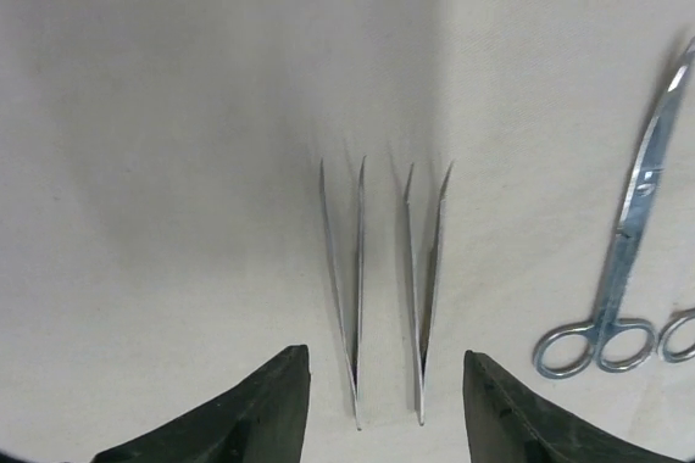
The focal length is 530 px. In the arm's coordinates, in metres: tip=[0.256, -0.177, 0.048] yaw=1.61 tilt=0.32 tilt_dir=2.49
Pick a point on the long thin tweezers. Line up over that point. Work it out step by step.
Long thin tweezers: pixel (423, 305)
Where the gripper would land: (362, 286)
Offset right in the image ~ 0.022 m
Offset up in the image ~ -0.012 m
Image right, in the arm's axes = (cos(yaw), sin(yaw)) = (cos(1.61), sin(1.61)) = (-0.039, 0.999)
Image up, in the arm's axes = (-sin(yaw), cos(yaw)) = (-0.999, -0.039)
Move = offset right * image right + offset up * image up = 0.022 * (-0.039, 0.999) + (-0.012) * (-0.999, -0.039) = (0.011, 0.022) m
New position = tip + move = (0.256, -0.177) + (0.011, 0.022) = (0.267, -0.155) m
Length of the move = sqrt(0.011**2 + 0.022**2) = 0.025 m
Lined up already (within 0.02 m)? 0.025 >= 0.02, so no
